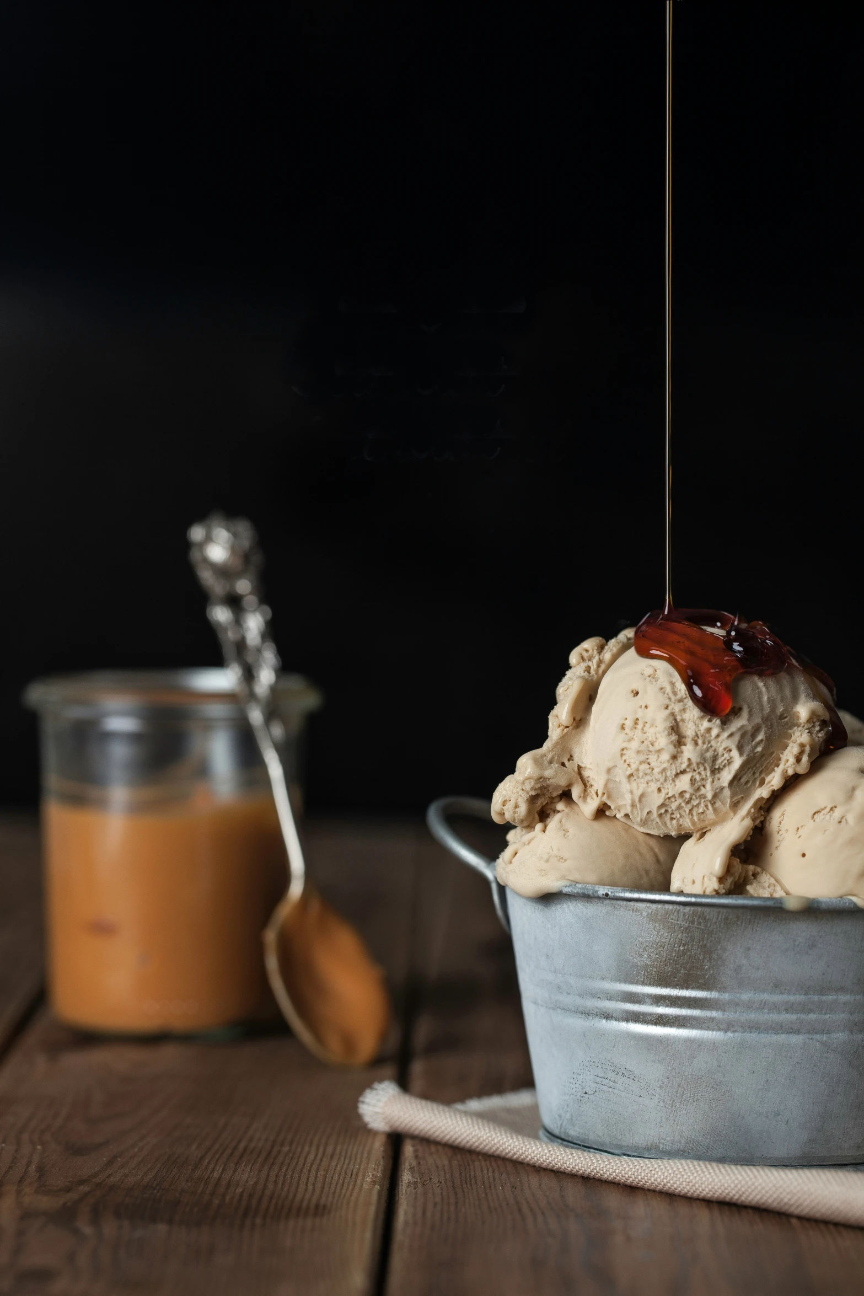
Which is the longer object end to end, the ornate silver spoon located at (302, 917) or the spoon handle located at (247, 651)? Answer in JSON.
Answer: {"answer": "ornate silver spoon"}
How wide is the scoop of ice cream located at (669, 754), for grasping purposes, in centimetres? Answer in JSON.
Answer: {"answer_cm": 5.5}
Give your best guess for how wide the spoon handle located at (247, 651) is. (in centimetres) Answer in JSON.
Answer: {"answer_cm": 1.4}
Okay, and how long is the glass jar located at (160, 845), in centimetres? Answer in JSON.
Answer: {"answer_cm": 8.6}
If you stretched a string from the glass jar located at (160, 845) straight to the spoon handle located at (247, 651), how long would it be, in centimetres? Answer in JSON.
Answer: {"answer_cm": 6.9}
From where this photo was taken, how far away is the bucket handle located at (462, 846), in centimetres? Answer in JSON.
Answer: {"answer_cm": 39.2}
